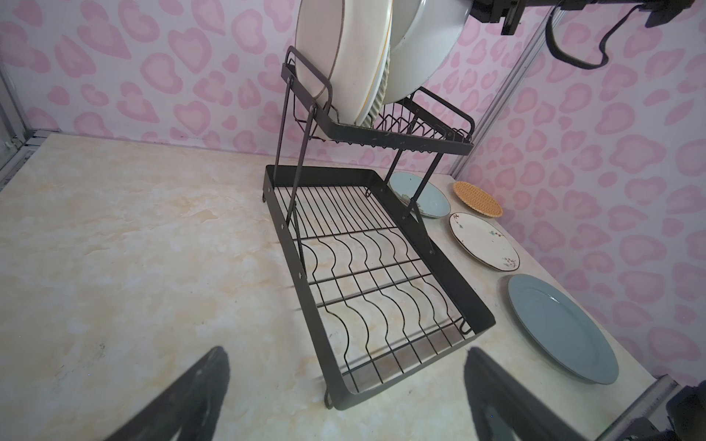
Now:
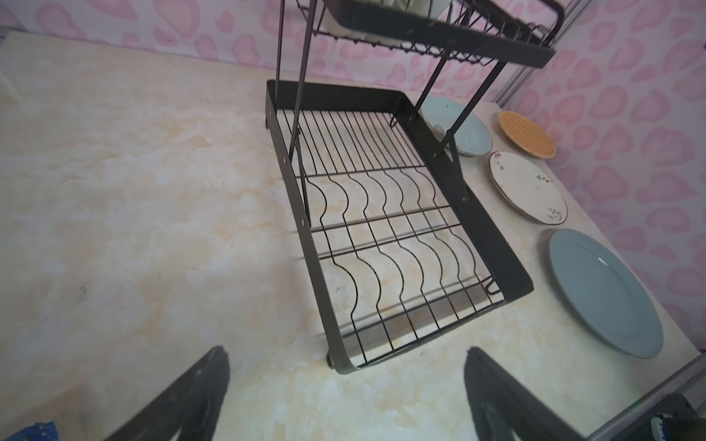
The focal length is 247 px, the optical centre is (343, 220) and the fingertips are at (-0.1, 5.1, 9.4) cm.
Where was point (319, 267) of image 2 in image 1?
[317, 313]
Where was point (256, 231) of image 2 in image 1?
[257, 287]
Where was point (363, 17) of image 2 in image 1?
[343, 133]
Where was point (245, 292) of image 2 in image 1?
[248, 342]
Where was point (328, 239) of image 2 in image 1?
[320, 290]
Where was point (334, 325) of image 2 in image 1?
[333, 363]
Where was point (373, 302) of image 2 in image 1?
[363, 345]
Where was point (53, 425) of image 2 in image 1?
out of view
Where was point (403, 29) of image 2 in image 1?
[370, 138]
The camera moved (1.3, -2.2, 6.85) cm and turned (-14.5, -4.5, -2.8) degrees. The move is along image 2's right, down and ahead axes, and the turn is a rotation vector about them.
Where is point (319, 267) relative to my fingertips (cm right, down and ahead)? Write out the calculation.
Match in image 1: (317, 313)
Lens distortion: small, but non-square pixels can throw off triangulation
Depth by eye ≈ 25.3 cm
Right of the camera ≈ -2.5 cm
Down from the camera ≈ 4.5 cm
Offset = (right, down, depth) − fingertips = (-2.5, 4.5, 25.3) − (-0.1, 5.1, 9.4) = (-2.4, -0.6, 15.9) cm
If I closed now, would that point be between the fingertips? no
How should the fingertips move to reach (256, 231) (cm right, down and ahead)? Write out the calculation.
Match in image 1: (257, 287)
Lens distortion: small
Without the rotation = (257, 287) rotated by (14.5, 4.5, 2.8) degrees = (279, 219)
Shift in x = 279 − 256 = 23 px
Pixels from centre = 279 − 343 = -64 px
Depth = (focal length × move right − pixels from centre × move ahead) ÷ shift = (247 × 1.3 − (-64) × 6.85) ÷ 23 = (321.1 − (-438.4)) ÷ 23 = 759.5 ÷ 23 = 33.0 cm
Right of the camera = (x − centre x) × depth ÷ focal length = (256 − 343) × 33.0 ÷ 247 = -11.6 cm
Down from the camera = (y − centre y) × depth ÷ focal length = (231 − 220) × 33.0 ÷ 247 = 1.5 cm
Offset = (right, down, depth) − fingertips = (-11.6, 1.5, 33.0) − (-0.1, 5.1, 9.4) = (-11.5, -3.6, 23.6) cm
If I closed now, would that point be between the fingertips? no
